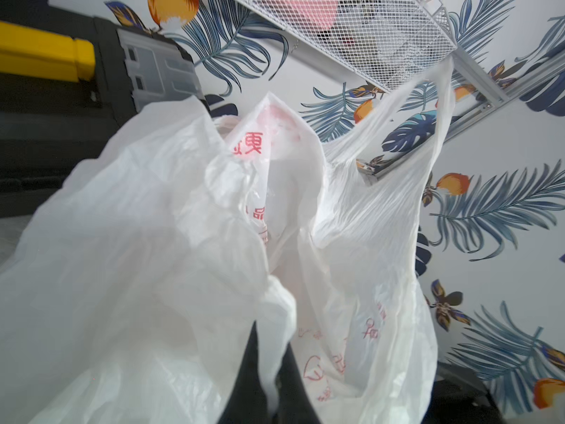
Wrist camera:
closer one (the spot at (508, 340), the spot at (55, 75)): The spot at (55, 75)
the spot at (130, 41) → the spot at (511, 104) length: 92.8 cm
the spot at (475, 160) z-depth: 74.2 cm
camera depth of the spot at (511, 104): 68.3 cm
